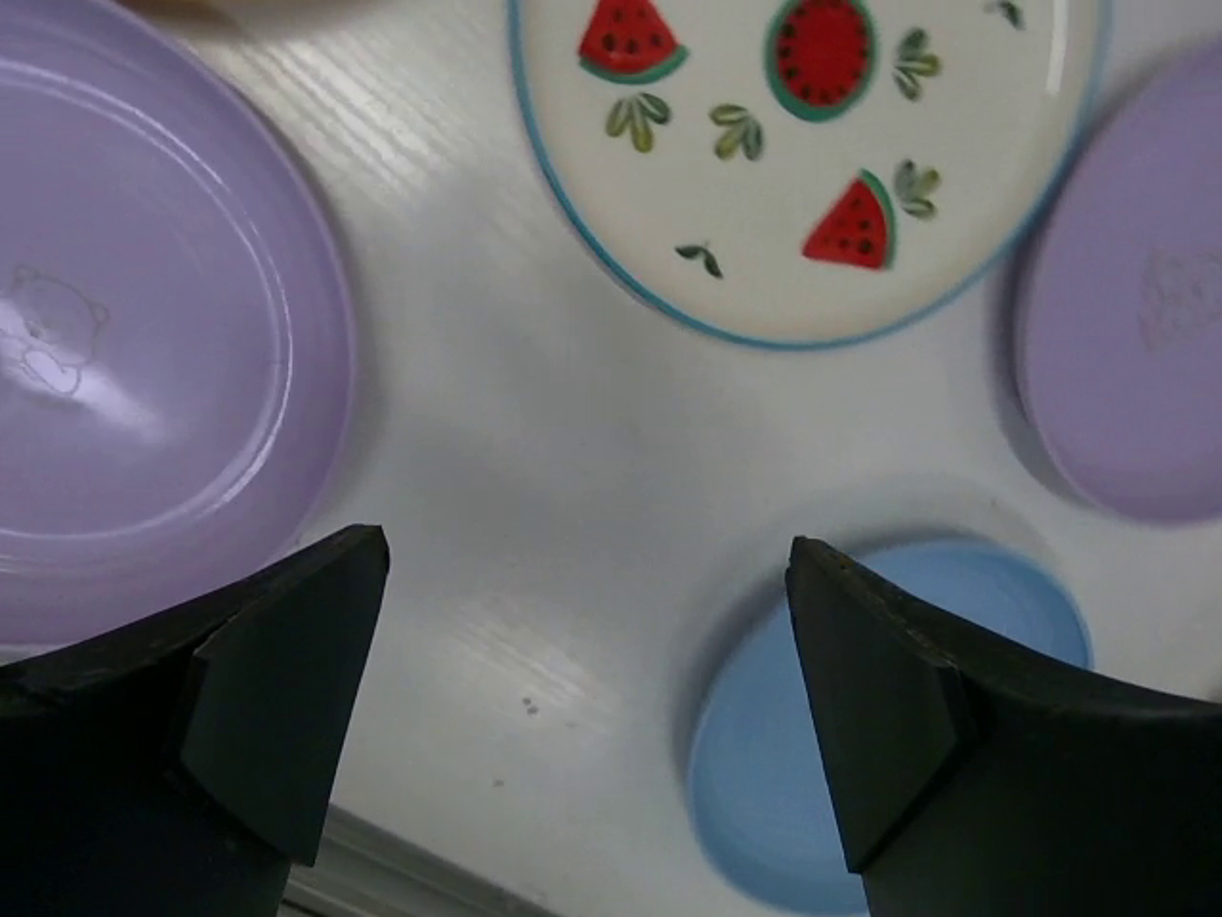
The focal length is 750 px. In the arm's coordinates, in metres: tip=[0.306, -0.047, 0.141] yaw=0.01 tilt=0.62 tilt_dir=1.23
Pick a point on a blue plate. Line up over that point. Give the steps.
Blue plate: pixel (757, 784)
Spot straight below the gripper: (508, 405)
Gap right in the picture ≈ 0.108 m
Gap up in the picture ≈ -0.184 m
Picture right, in the arm's axes = (cos(yaw), sin(yaw)) = (cos(0.01), sin(0.01)) = (1.000, 0.010)
Picture up, in the arm's axes = (-sin(yaw), cos(yaw)) = (-0.010, 1.000)
Move = gap right × picture right + gap up × picture up = 0.108 × (1.000, 0.010) + (-0.184) × (-0.010, 1.000) = (0.110, -0.183) m
Target = tip + move = (0.306, -0.047) + (0.110, -0.183) = (0.416, -0.230) m
Distance to move = √(0.110² + (-0.183)²) = 0.214 m
Lined up before moving (within 0.02 m)? 0.214 ≥ 0.02, so no
